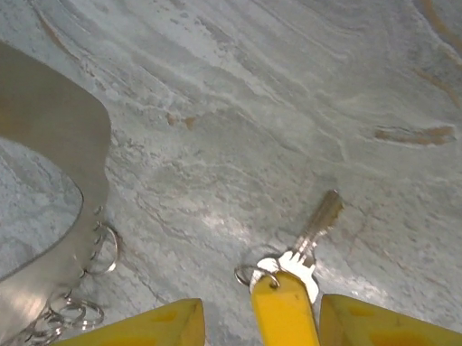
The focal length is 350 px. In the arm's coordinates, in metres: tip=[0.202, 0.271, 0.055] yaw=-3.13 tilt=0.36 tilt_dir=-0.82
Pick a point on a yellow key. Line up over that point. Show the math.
Yellow key: pixel (285, 322)
Where the gripper would land: (288, 255)
Error right in the picture ~ -0.001 m
Error up in the picture ~ -0.026 m
Picture right, in the arm's axes = (cos(yaw), sin(yaw)) = (cos(-3.13), sin(-3.13)) = (-1.000, -0.012)
Picture up, in the arm's axes = (-sin(yaw), cos(yaw)) = (0.012, -1.000)
Move = error right * picture right + error up * picture up = -0.001 * (-1.000, -0.012) + (-0.026) * (0.012, -1.000) = (0.001, 0.026) m
Goal = tip + move = (0.202, 0.271) + (0.001, 0.026) = (0.203, 0.297) m
Length of the move = sqrt(0.001**2 + 0.026**2) = 0.026 m
Lined up before moving (within 0.02 m)? 0.026 >= 0.02, so no
